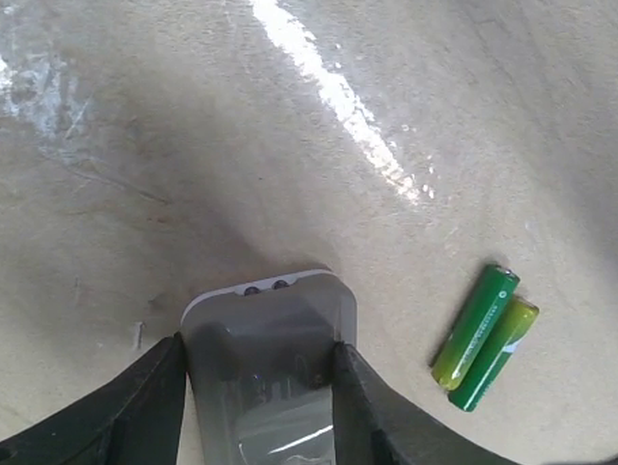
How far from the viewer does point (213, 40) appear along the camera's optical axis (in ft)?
0.413

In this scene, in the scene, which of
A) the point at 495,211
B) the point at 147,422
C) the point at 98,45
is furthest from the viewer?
the point at 495,211

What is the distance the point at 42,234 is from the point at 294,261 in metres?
0.068

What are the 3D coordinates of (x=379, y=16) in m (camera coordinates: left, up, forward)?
(-0.017, 0.053, 0.134)

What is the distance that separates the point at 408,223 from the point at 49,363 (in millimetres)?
112

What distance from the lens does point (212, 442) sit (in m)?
0.147

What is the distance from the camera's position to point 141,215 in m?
0.137

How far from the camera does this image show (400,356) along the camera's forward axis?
178 mm

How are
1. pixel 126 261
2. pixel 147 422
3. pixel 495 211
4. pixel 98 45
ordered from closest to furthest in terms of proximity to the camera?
pixel 147 422
pixel 98 45
pixel 126 261
pixel 495 211

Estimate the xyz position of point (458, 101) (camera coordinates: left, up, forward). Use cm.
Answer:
(-4.0, 3.5, 14.8)

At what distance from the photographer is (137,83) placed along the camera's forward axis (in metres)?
0.125

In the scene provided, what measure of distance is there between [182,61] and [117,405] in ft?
0.259

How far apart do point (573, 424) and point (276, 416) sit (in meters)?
0.140

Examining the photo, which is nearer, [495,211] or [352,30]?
[352,30]

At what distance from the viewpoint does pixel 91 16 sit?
117mm

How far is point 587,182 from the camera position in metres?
0.169

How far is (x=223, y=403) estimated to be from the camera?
0.461 ft

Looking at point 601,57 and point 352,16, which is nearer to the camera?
point 352,16

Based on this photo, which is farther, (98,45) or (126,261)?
(126,261)

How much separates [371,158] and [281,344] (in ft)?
0.184

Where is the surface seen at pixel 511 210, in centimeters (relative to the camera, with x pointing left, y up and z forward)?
(-6.2, 0.7, 16.6)

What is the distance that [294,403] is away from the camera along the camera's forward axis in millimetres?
147

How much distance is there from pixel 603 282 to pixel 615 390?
57 mm
